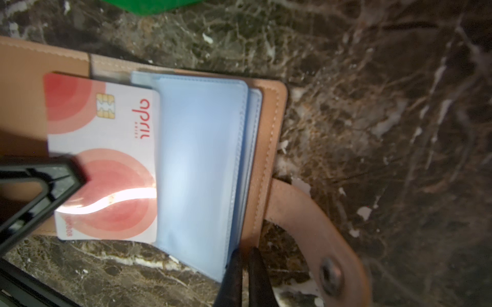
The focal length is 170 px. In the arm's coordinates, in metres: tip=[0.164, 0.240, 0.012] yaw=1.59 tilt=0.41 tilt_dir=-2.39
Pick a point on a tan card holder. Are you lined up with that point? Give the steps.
Tan card holder: at (277, 203)
Where the gripper would land: (244, 256)
Gap right in the image ≈ 0.017 m
Gap up in the image ≈ 0.032 m
Image right, in the arm's axes = (cos(yaw), sin(yaw)) = (cos(1.59), sin(1.59)) = (-0.019, 1.000)
Image up, in the arm's axes = (-sin(yaw), cos(yaw)) = (-1.000, -0.019)
Move = gap right · image right + gap up · image up = 0.017 · (-0.019, 1.000) + 0.032 · (-1.000, -0.019) = (-0.032, 0.016) m
Goal = tip + move = (0.164, 0.240) + (-0.032, 0.016) = (0.132, 0.256) m
Distance to move = √((-0.032)² + 0.016²) = 0.036 m
Lined up (within 0.02 m)? 0.036 ≥ 0.02, so no
